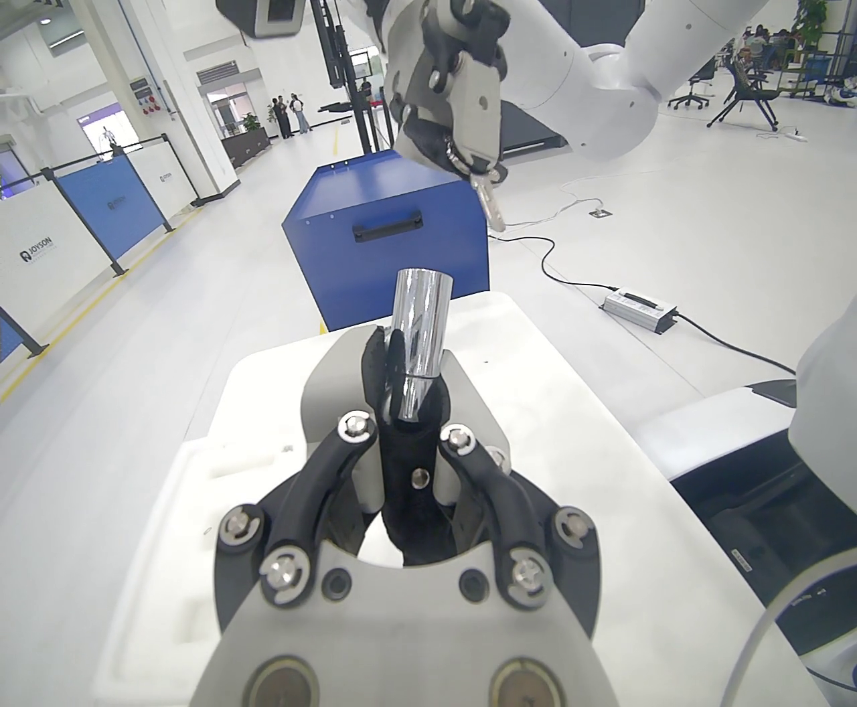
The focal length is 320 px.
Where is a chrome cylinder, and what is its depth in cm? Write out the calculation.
Location: (424, 293)
Endpoints: (406, 421), (426, 270)
Span in pixels = √((426 - 406)² + (421 - 270)²) = 152 px
True span ≈ 5.0 cm
Depth = focal length × true span / span in pixels = 320 × 5.0 / 152 = 10.5 cm
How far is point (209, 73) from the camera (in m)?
5.160
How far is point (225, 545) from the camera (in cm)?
6.8
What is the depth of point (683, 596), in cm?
26.0
